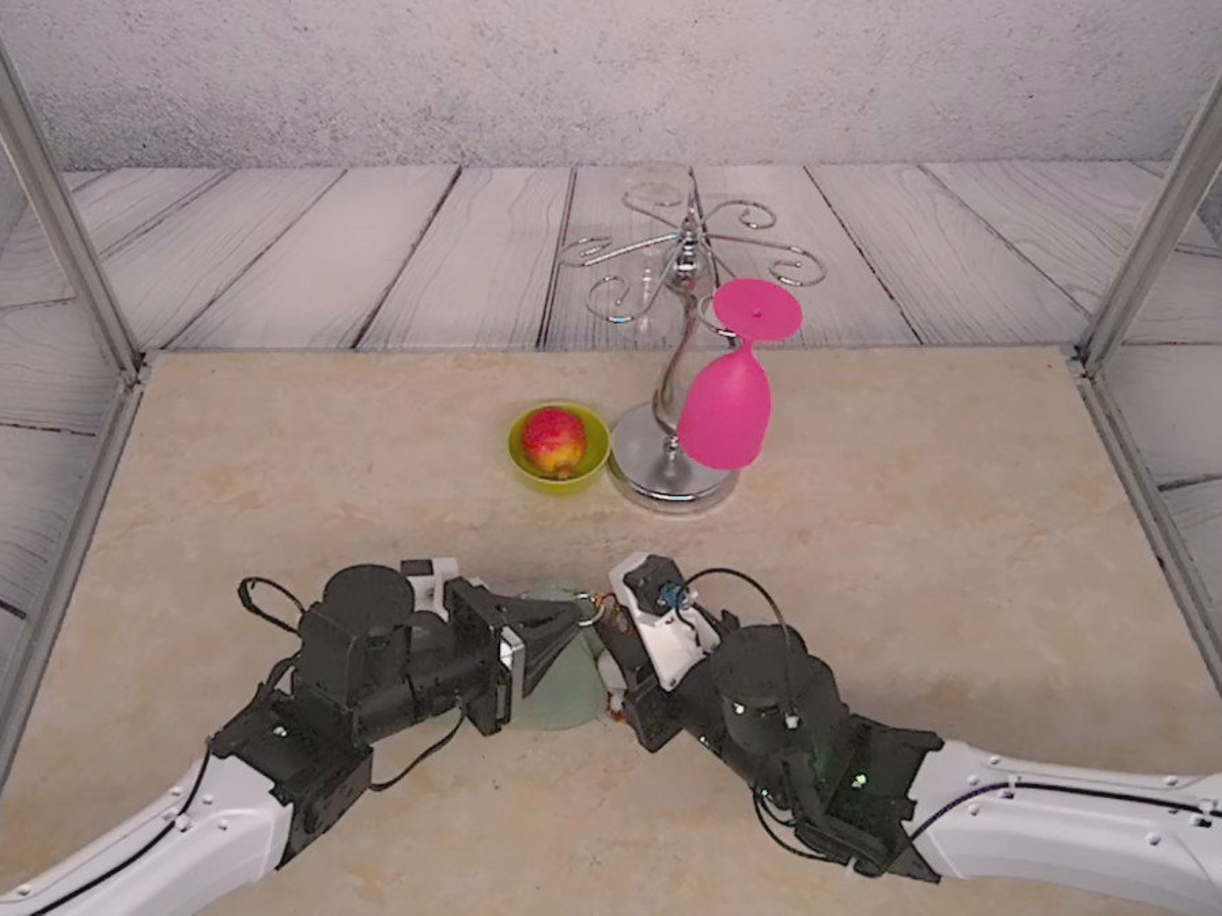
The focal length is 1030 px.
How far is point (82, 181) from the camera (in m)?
1.090
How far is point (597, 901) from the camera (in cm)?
83.5
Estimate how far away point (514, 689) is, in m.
0.718
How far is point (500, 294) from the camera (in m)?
1.204
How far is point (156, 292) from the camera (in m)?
1.207
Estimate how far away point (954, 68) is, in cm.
99.9
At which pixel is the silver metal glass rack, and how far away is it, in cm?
(685, 238), 90.6 cm
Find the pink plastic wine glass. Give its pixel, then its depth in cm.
(727, 402), 91.1 cm
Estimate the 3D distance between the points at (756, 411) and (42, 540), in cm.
75.8
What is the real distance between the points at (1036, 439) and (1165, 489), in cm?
14.7
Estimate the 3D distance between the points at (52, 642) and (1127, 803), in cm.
91.6
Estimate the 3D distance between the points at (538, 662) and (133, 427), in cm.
66.6
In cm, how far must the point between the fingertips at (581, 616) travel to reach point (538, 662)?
6.0
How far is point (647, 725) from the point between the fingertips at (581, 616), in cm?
9.9
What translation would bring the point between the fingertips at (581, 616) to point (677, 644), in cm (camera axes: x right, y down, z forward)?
6.4, 0.5, -7.9
